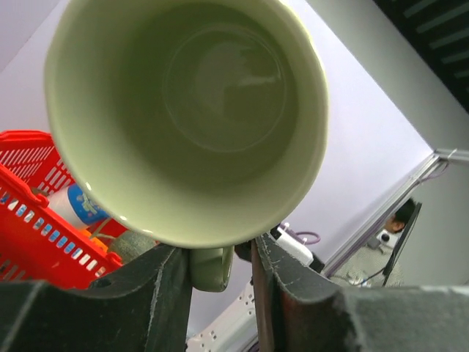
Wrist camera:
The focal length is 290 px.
Is the gripper pointing at the pale green mug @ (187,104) tightly enough, meaning within 20 mm?
no
What is the Euclidean distance from the gripper fingertips to the handle @ (10,179)? Roughly is fine.
447 mm
Estimate how much forward motion is left before the fingertips draw even with the pale green mug. Roughly is fine.
58 mm
